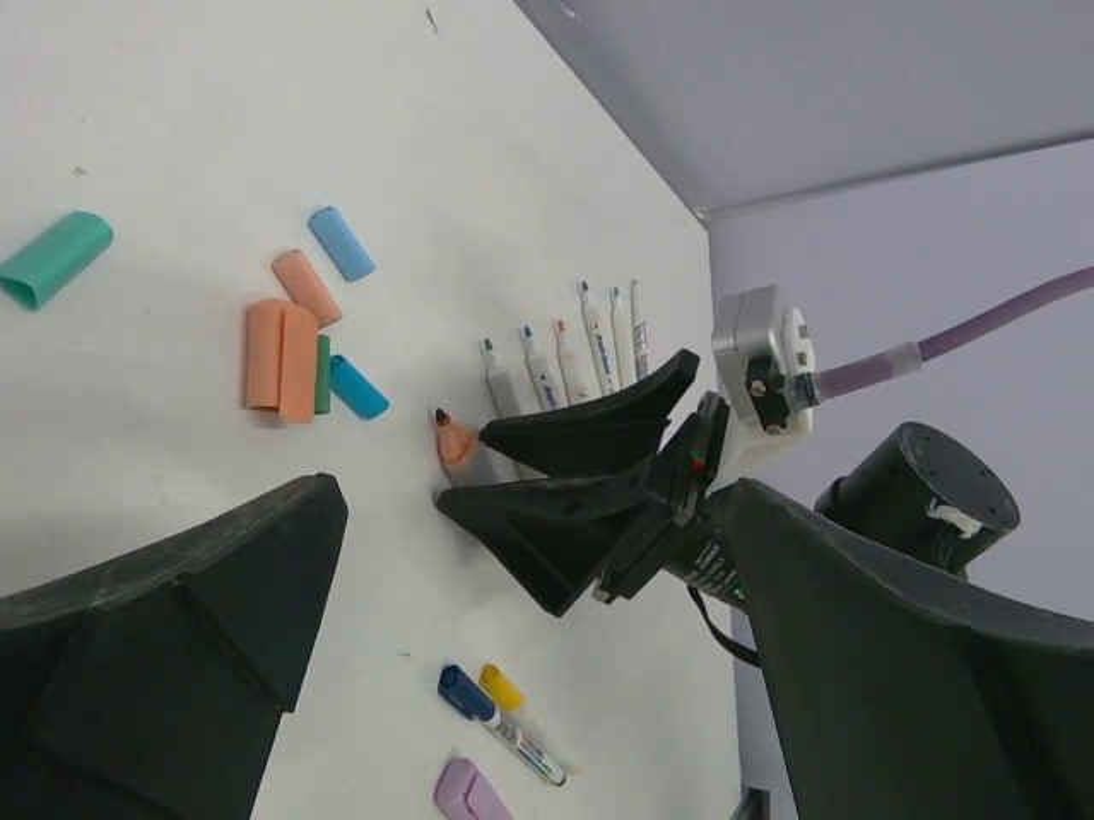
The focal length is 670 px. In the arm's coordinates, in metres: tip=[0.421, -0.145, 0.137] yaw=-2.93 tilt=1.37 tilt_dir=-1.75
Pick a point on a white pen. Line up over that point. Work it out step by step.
White pen: pixel (599, 340)
Going straight down, the gripper lands at: (176, 510)
Offset right in the image ≈ 0.302 m
Offset up in the image ≈ 0.155 m
Image right, in the arm's axes = (cos(yaw), sin(yaw)) = (cos(-2.93), sin(-2.93)) = (-0.978, -0.210)
Image up, in the arm's axes = (-sin(yaw), cos(yaw)) = (0.210, -0.978)
Move = offset right × image right + offset up × image up = 0.302 × (-0.978, -0.210) + 0.155 × (0.210, -0.978) = (-0.263, -0.215) m
Target = tip + move = (0.421, -0.145) + (-0.263, -0.215) = (0.158, -0.360) m
Distance to move = √((-0.263)² + (-0.215)²) = 0.340 m
Lined up before the move (within 0.02 m)? 0.340 ≥ 0.02, so no
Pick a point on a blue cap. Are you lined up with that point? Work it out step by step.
Blue cap: pixel (457, 687)
Going straight down, the gripper lands at: (176, 510)
Offset right in the image ≈ 0.147 m
Offset up in the image ≈ -0.069 m
Image right, in the arm's axes = (cos(yaw), sin(yaw)) = (cos(-2.93), sin(-2.93)) = (-0.978, -0.210)
Image up, in the arm's axes = (-sin(yaw), cos(yaw)) = (0.210, -0.978)
Move = offset right × image right + offset up × image up = 0.147 × (-0.978, -0.210) + (-0.069) × (0.210, -0.978) = (-0.158, 0.037) m
Target = tip + move = (0.421, -0.145) + (-0.158, 0.037) = (0.263, -0.108) m
Distance to move = √((-0.158)² + 0.037²) = 0.162 m
Lined up (within 0.02 m)? 0.162 ≥ 0.02, so no
